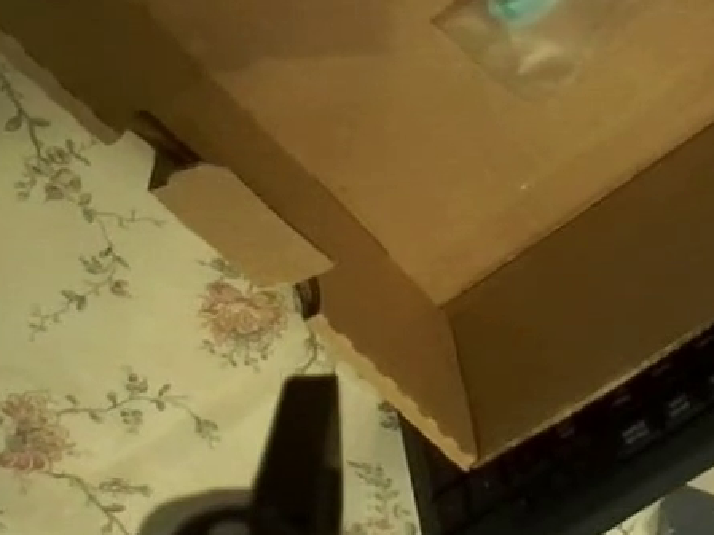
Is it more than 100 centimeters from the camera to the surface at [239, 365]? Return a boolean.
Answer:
False
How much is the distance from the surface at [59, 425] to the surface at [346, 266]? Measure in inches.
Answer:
That's roughly 6.9 inches.
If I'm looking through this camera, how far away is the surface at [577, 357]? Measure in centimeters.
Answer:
Depth: 44.3 centimeters.
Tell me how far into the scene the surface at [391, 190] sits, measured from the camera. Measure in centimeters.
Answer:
Roughly 48.8 centimeters.
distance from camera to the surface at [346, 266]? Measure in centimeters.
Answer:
Roughly 45.1 centimeters.
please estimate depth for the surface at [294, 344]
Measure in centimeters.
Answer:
Its depth is about 52.1 centimeters.
